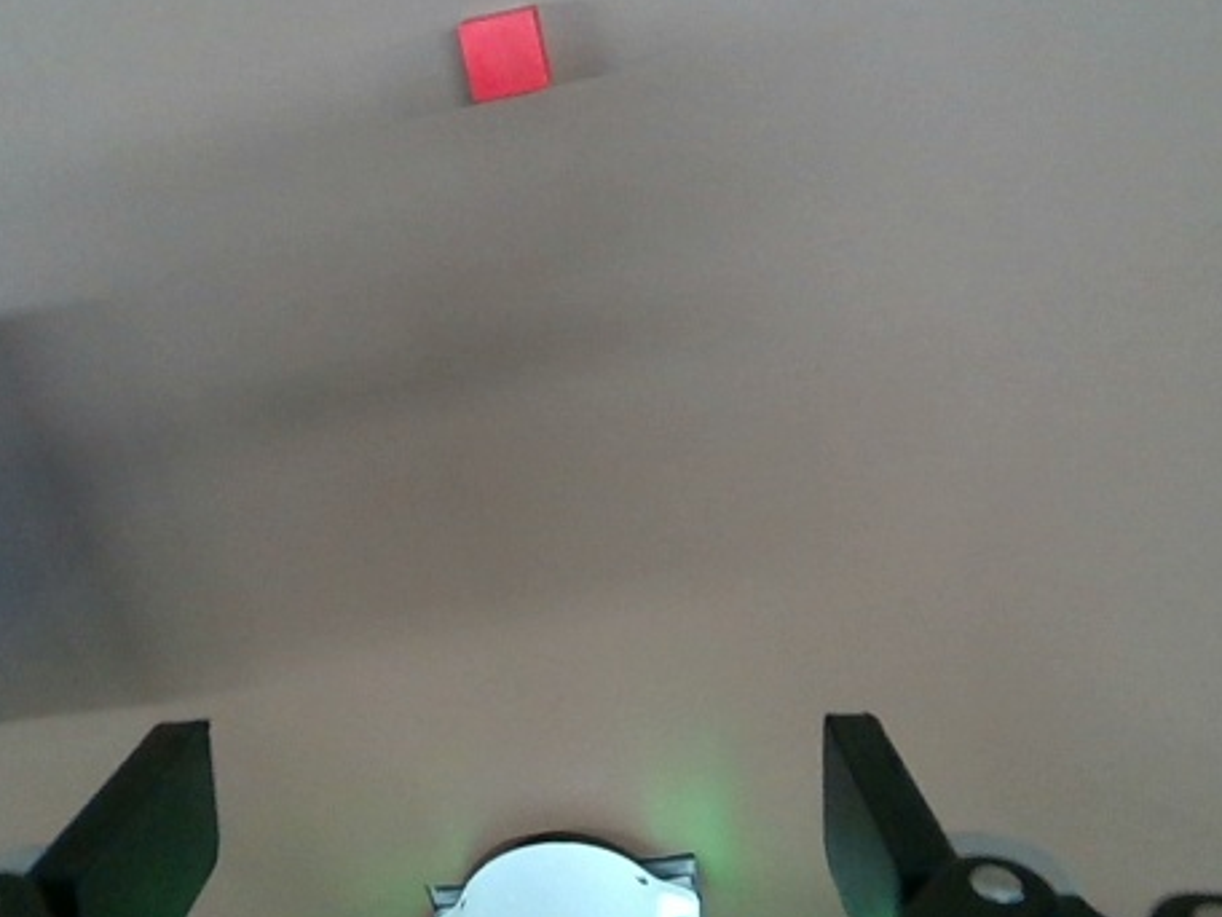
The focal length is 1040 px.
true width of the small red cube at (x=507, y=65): 3.6 cm
